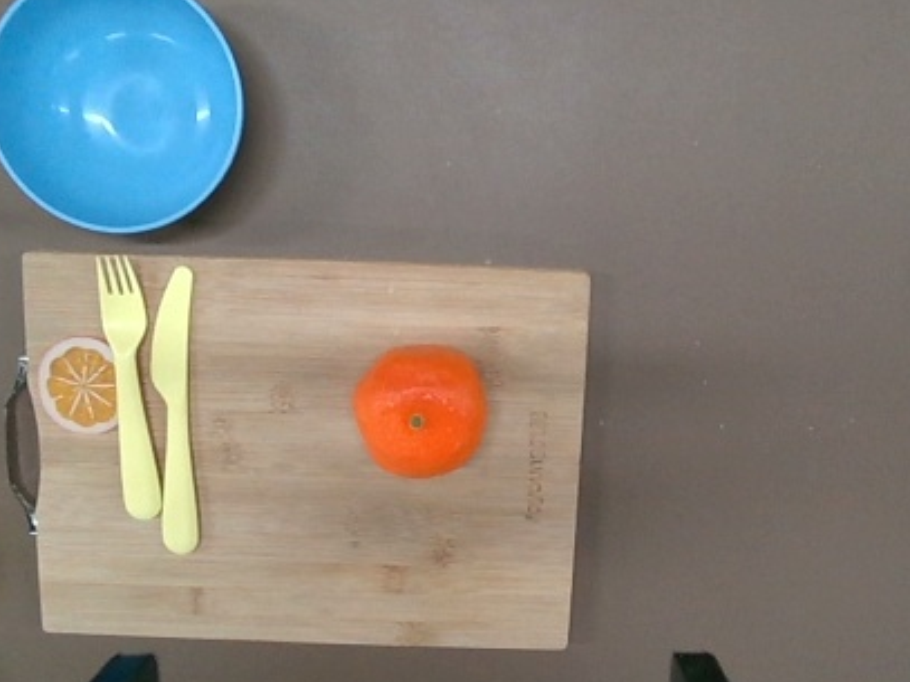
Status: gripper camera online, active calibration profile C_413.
<question>Approach-axis distance from fingertips to the orange near (416, 410), please.</question>
<answer>291 mm</answer>
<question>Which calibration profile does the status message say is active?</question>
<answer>The active calibration profile is C_413.</answer>
<question>how much to move the arm left or right and up or down so it lines up with the orange near (416, 410)</question>
<answer>left by 19 mm, up by 3 mm</answer>
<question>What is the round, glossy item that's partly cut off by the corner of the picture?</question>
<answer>It is a blue bowl.</answer>
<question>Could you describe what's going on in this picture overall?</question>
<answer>A wooden cutting board with a metal handle lies on a plain grayish-brown surface, seen from above. On it are a whole orange citrus fruit, a citrus slice design, and a pale yellow fork and knife. A shiny blue bowl sits near the top left corner, and two dark tips poke in at the bottom edge.</answer>
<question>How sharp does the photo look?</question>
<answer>Slightly soft and a bit grainy</answer>
